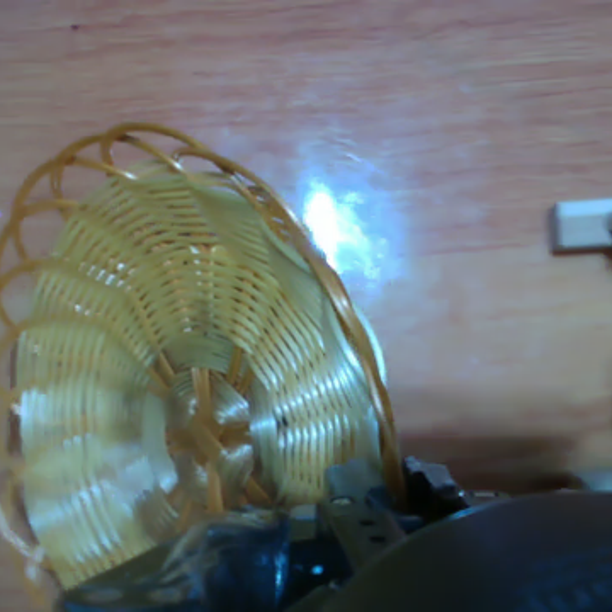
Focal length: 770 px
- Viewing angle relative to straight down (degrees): 3
